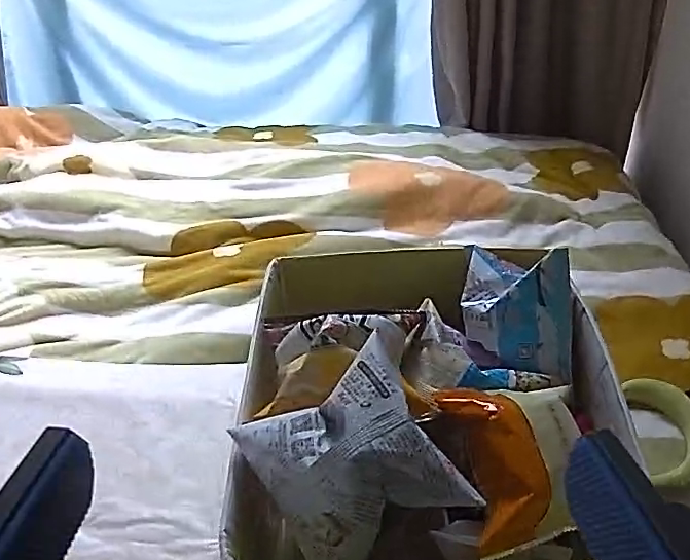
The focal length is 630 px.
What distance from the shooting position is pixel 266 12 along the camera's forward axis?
1.59 m

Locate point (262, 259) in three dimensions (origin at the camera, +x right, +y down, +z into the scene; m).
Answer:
(-0.134, -0.033, 1.030)

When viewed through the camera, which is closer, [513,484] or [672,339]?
[513,484]

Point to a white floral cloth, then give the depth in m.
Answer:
(138, 542), 0.439 m

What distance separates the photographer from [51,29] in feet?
5.19

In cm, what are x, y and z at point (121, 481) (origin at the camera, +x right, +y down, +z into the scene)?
(-18.4, 16.9, 48.5)

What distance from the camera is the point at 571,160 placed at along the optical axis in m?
1.35

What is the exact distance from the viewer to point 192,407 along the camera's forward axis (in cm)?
56.1

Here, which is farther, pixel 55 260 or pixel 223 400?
pixel 55 260

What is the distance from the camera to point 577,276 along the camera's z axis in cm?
100.2

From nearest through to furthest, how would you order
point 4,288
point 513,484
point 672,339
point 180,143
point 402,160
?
point 513,484 → point 672,339 → point 4,288 → point 402,160 → point 180,143

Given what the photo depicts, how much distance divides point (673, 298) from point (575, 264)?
181mm

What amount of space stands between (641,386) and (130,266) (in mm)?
833

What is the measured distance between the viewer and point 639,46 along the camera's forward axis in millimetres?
1402

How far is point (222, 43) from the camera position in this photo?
1.63 m

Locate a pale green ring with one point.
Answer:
(683, 439)

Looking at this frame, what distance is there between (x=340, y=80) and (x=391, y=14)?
23.3cm

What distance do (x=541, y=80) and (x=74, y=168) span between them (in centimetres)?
116.3

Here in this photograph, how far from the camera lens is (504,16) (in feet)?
4.62
